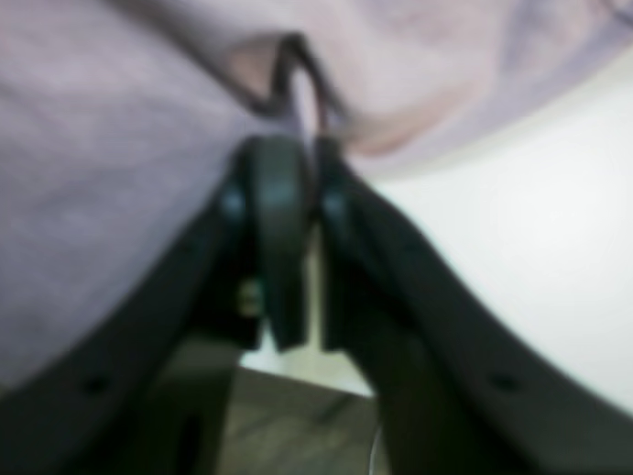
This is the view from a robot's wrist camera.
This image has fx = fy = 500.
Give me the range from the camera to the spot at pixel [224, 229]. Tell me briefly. About 9.0cm.
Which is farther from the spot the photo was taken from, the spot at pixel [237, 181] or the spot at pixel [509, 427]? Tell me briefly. It would be the spot at pixel [237, 181].
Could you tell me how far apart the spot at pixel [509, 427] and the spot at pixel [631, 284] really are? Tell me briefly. About 9.3cm, straight-line.
